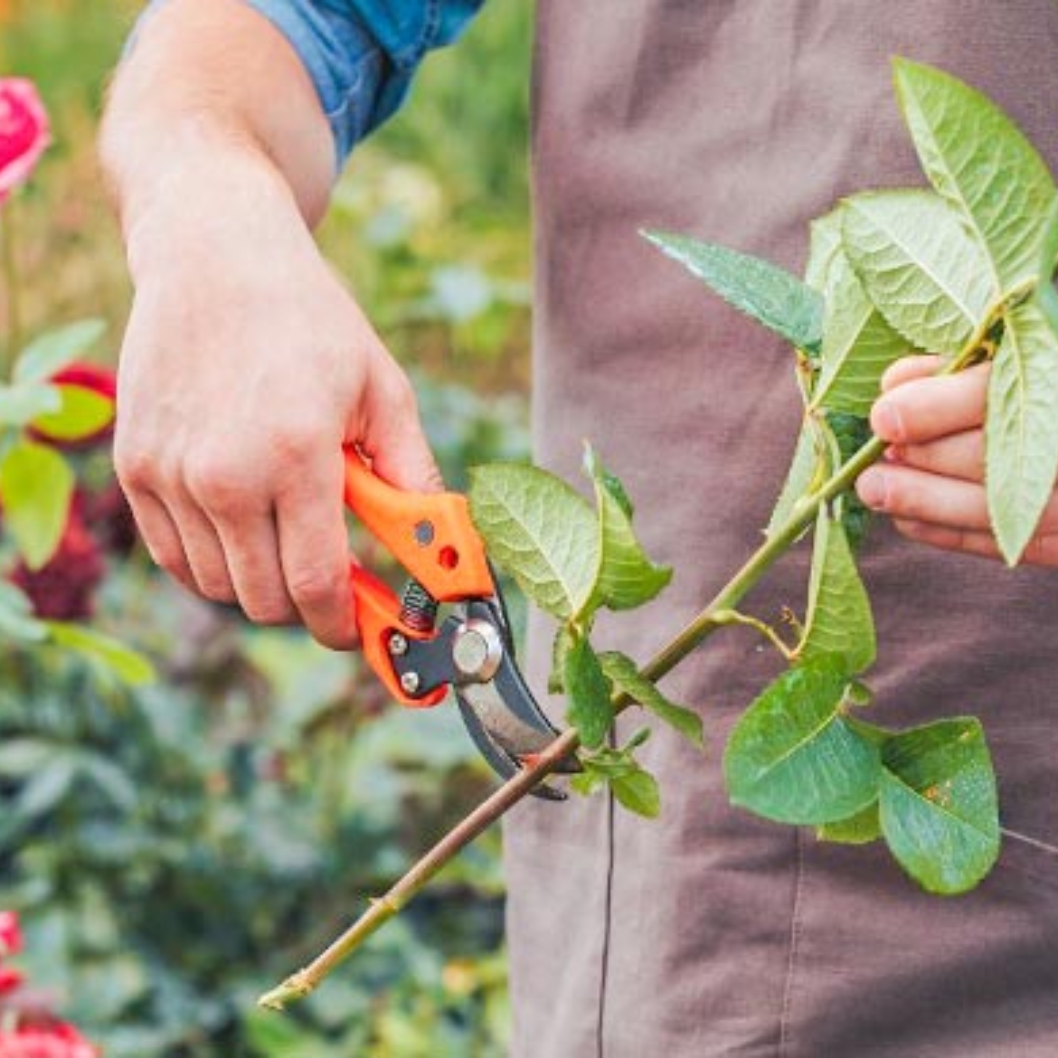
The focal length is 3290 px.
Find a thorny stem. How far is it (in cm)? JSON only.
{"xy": [779, 541], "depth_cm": 97.1}
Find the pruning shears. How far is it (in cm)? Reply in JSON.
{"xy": [435, 633], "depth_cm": 109.6}
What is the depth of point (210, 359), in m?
1.03
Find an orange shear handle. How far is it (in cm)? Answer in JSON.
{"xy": [419, 554], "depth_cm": 107.4}
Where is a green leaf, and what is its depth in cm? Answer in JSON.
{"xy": [1024, 427], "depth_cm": 88.0}
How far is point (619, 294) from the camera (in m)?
1.19
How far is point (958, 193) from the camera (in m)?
0.89
